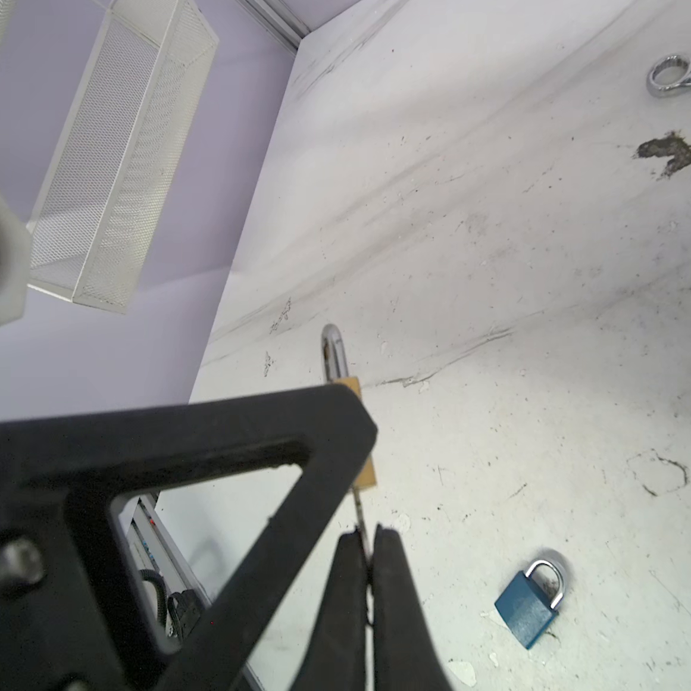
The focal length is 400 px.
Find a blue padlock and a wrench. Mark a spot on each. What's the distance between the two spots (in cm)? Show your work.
Blue padlock: pixel (525, 607), depth: about 21.4 cm
Wrench: pixel (679, 72), depth: about 23.8 cm
Difference in the image plane: about 29.9 cm
Depth difference = 23.8 - 21.4 = 2.4 cm
Distance = sqrt(difference in the image plane^2 + depth difference^2) = sqrt(29.9^2 + 2.4^2) = 30.0 cm
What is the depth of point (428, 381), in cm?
30.6
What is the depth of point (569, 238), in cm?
26.0
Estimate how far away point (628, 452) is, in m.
0.209
